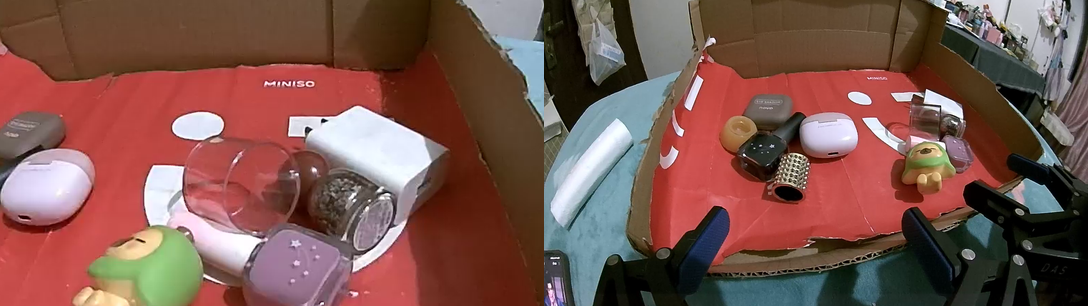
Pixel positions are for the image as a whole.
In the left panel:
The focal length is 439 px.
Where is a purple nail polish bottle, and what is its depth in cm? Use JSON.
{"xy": [298, 281], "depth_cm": 15.5}
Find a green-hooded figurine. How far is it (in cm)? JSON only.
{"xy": [140, 281], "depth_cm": 14.1}
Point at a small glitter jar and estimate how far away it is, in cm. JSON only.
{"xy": [352, 202], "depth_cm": 17.4}
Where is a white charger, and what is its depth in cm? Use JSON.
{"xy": [380, 156], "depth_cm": 19.2}
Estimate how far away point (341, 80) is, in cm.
29.7
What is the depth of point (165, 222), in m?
0.207
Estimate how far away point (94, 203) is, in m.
0.221
